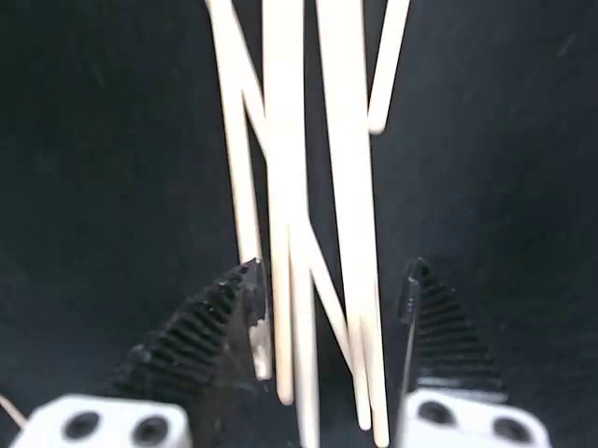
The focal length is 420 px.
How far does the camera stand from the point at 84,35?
0.408 ft

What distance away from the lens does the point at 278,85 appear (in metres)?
0.124

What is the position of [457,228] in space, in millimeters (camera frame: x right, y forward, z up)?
(50, 144, -1)

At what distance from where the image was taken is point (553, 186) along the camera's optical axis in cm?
14.0

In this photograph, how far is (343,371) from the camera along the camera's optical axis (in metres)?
0.163

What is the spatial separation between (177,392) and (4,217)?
10.0 cm

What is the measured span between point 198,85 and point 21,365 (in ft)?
0.412

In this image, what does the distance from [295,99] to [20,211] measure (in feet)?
0.325

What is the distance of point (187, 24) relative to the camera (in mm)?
124

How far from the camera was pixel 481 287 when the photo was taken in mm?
151

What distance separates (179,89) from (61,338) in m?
0.102

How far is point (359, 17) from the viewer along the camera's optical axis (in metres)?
0.121

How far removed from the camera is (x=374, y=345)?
0.153 m

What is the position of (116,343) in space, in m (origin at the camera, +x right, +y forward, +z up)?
(-0.072, 0.158, -0.045)

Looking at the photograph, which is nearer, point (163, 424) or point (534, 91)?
point (163, 424)

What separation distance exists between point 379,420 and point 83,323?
0.384ft

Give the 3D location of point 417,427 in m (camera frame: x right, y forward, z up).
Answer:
(0.018, 0.073, -0.035)

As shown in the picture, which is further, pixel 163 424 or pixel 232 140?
pixel 232 140

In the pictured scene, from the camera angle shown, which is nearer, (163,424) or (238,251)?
(163,424)

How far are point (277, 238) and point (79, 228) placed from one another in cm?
6.7

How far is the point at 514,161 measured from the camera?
137 mm
